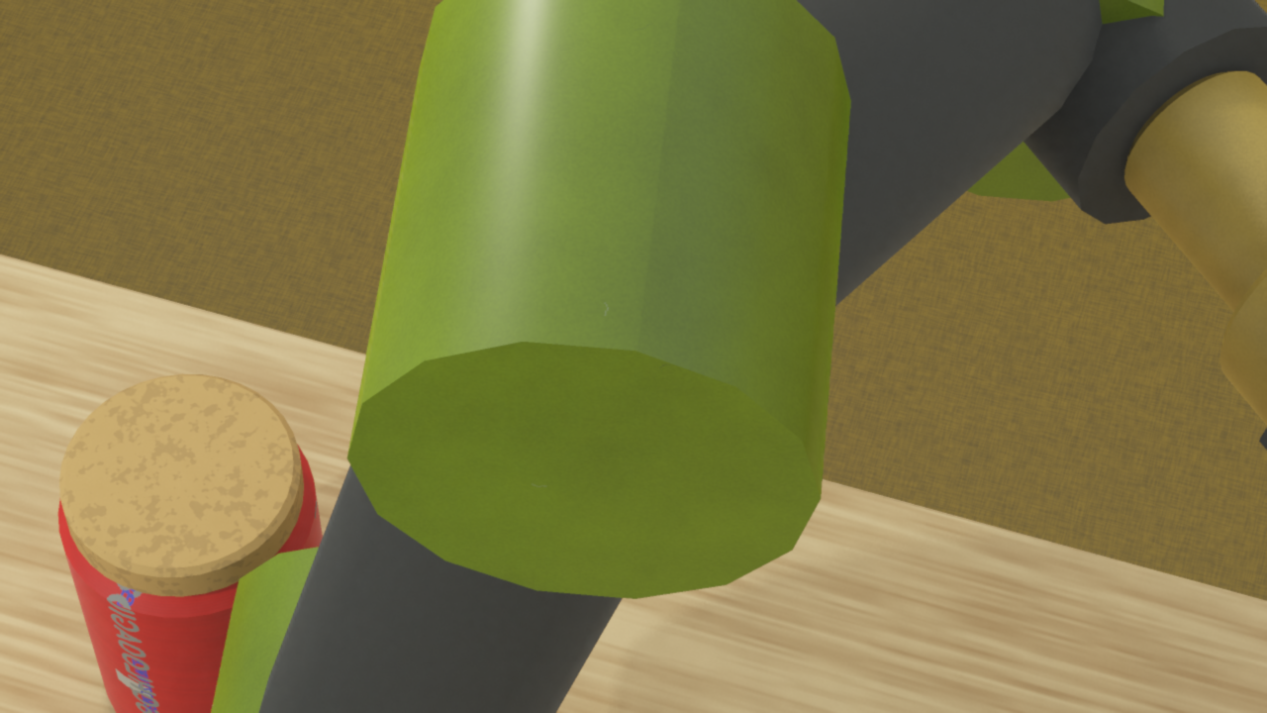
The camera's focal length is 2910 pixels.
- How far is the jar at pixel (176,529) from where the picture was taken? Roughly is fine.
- roughly 849 mm
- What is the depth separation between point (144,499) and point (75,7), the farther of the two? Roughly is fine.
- roughly 1414 mm
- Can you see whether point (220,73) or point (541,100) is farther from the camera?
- point (220,73)
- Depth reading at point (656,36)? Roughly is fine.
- roughly 566 mm
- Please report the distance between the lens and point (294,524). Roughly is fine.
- roughly 864 mm
